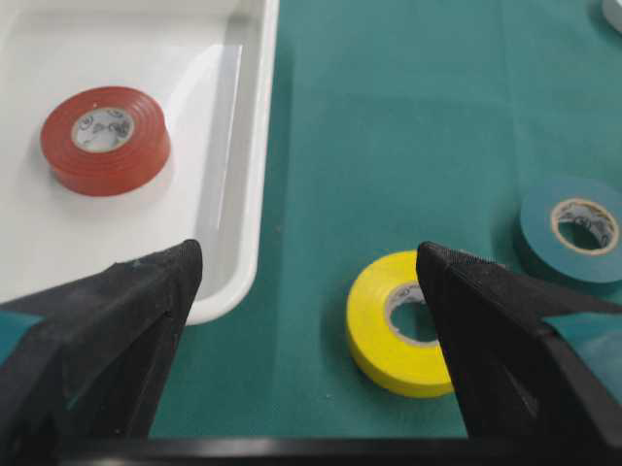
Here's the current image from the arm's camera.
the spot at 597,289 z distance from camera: 12.9 in
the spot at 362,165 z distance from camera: 15.3 in
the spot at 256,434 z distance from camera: 11.7 in
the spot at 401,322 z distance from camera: 12.9 in
